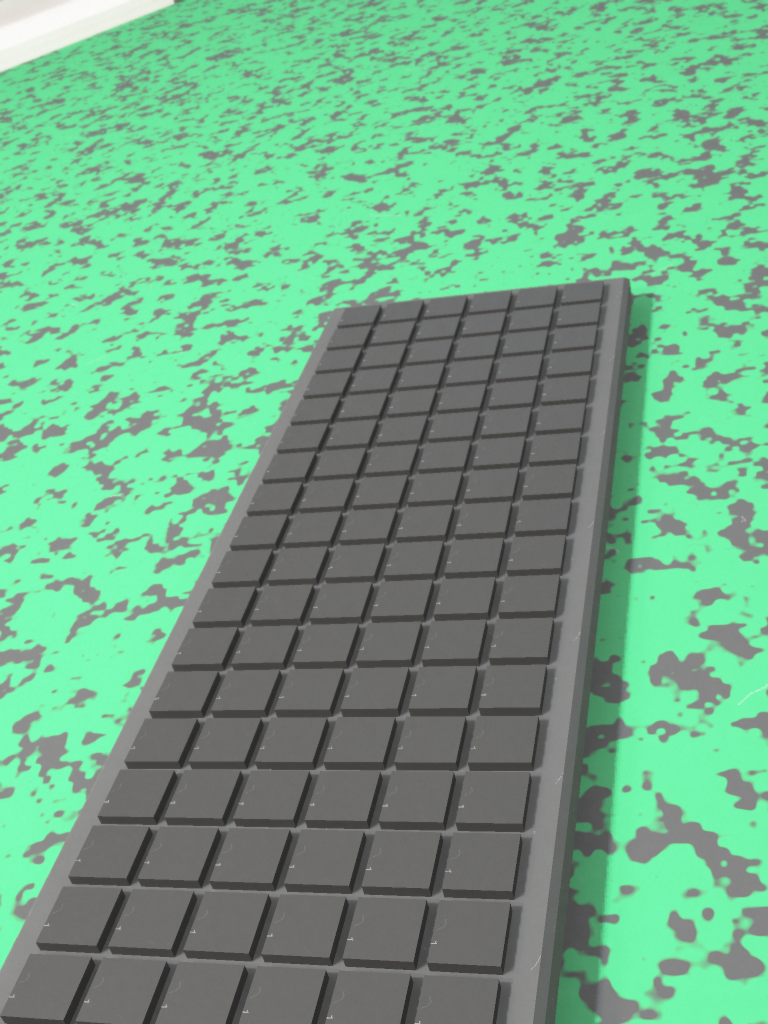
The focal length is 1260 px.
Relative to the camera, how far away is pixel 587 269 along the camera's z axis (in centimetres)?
56.4

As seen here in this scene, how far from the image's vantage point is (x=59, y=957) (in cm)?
29.0

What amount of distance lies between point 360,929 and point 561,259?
37.5 cm

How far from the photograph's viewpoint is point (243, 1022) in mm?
265

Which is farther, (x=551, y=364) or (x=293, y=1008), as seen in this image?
(x=551, y=364)

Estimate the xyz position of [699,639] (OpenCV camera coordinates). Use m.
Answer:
(0.089, 0.036, 0.355)

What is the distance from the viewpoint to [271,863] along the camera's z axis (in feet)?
0.982

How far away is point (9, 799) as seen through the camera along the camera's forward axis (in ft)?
1.189

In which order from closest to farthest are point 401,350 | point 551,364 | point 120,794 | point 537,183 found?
point 120,794, point 551,364, point 401,350, point 537,183

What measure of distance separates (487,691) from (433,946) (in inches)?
3.07

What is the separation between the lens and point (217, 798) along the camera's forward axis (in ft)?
1.052

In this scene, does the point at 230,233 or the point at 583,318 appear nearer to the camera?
the point at 583,318

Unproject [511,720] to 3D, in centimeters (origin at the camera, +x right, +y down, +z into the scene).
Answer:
(3.2, 5.3, 32.1)

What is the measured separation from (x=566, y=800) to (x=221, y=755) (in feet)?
0.304

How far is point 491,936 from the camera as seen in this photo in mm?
269

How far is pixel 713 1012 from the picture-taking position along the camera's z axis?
263 millimetres

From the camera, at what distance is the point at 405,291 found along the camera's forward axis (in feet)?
1.924

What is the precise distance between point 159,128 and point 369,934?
743 millimetres

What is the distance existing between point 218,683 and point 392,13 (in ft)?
2.669

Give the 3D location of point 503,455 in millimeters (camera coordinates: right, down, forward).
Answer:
(40, -19, 422)

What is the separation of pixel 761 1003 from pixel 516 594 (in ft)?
0.436

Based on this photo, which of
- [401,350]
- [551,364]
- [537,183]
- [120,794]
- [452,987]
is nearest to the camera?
[452,987]
